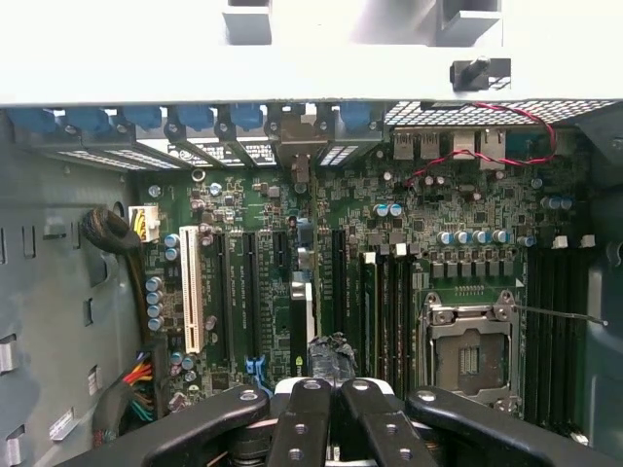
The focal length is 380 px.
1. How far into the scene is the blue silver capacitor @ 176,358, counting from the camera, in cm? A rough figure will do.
It's 26 centimeters away.
